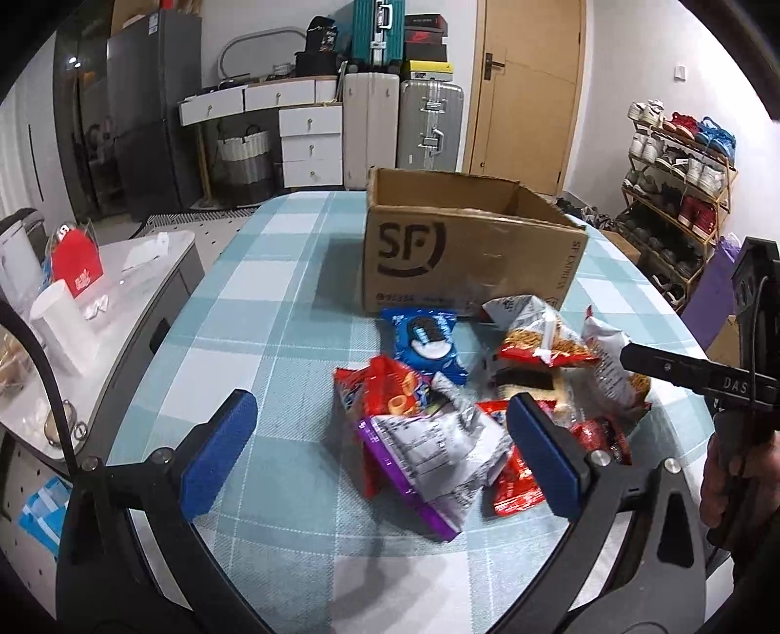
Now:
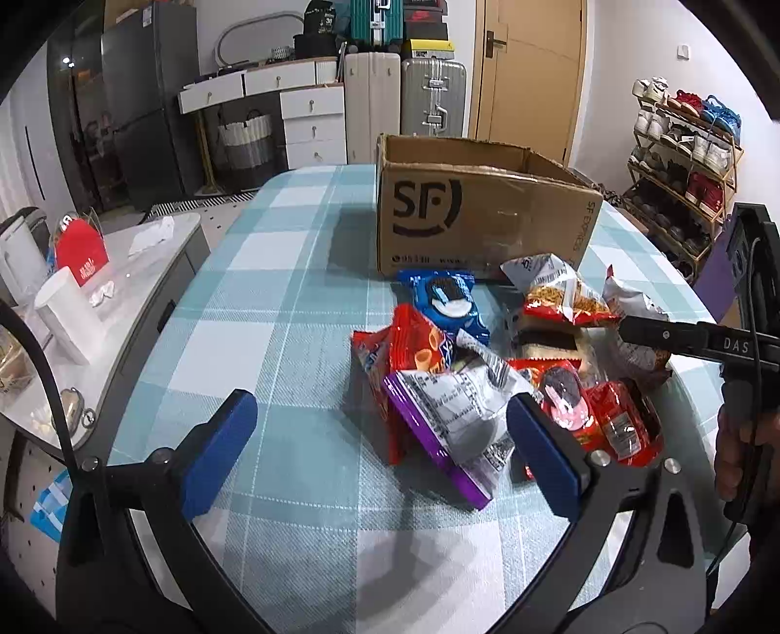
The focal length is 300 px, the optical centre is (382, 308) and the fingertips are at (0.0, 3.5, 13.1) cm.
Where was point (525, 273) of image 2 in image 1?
[506, 314]
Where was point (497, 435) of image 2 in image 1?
[465, 477]
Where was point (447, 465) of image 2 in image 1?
[417, 502]
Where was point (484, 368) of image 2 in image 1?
[455, 414]
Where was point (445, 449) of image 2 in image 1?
[414, 488]
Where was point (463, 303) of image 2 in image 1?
[443, 344]
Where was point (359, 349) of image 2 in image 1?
[340, 386]
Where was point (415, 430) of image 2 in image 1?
[387, 469]
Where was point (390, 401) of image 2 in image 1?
[365, 441]
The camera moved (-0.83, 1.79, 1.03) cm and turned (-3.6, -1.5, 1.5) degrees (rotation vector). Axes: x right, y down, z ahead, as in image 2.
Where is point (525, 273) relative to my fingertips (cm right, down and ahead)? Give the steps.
In image 1: (506, 314)
Lens distortion: too large to triangulate
Estimated depth: about 26.2 cm
Right of the camera: about 13.6 cm
Down from the camera: about -3.3 cm
Offset = (right, down, depth) - fingertips = (13.6, -3.3, 26.2) - (0.0, 3.5, 13.1) = (13.6, -6.8, 13.1) cm
Would the fingertips close on that exact spot? no
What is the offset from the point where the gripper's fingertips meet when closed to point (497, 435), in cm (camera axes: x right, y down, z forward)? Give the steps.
In image 1: (465, 477)
Lens distortion: too large to triangulate
Estimated depth: about 13.8 cm
Right of the camera: about 6.0 cm
Down from the camera: about 6.7 cm
Offset = (right, down, depth) - fingertips = (6.0, 6.7, 13.8) - (0.0, 3.5, 13.1) = (6.0, 3.2, 0.7) cm
Would the fingertips close on that exact spot? no
